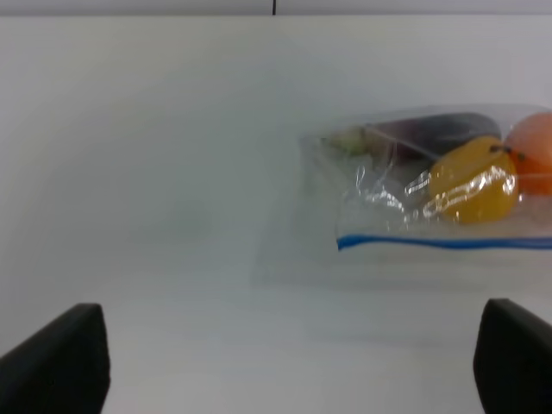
Measured from the camera, pixel (241,389) is 33 centimetres away.
From the viewpoint of this photo, pixel (414,329) is 35 centimetres away.
Between pixel (241,389) and pixel (197,329), the distance is 5 centimetres.
From where the picture was taken, pixel (433,226) is about 38 centimetres away.
The distance of pixel (134,281) from pixel (425,290) is about 20 centimetres.
